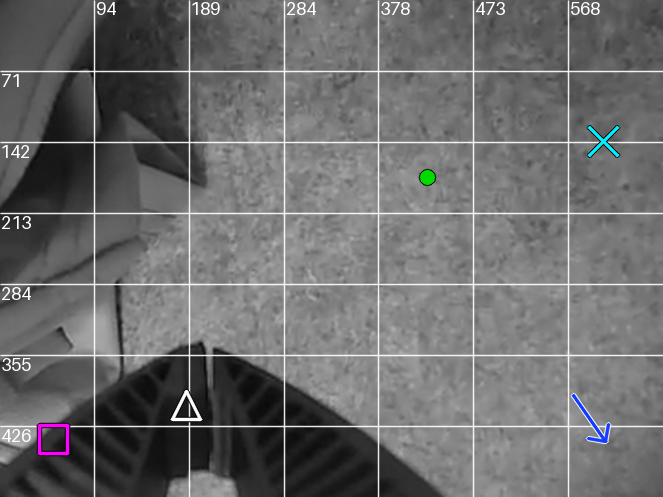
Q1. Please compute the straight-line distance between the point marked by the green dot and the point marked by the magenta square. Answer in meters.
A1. 0.146

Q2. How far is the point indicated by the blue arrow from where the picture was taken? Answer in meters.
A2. 0.234

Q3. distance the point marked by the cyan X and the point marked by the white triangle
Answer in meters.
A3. 0.148

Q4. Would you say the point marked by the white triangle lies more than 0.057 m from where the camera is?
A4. Yes.

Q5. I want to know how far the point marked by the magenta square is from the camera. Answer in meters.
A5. 0.102

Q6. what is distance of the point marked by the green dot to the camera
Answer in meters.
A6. 0.227

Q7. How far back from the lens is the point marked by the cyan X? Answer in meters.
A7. 0.222

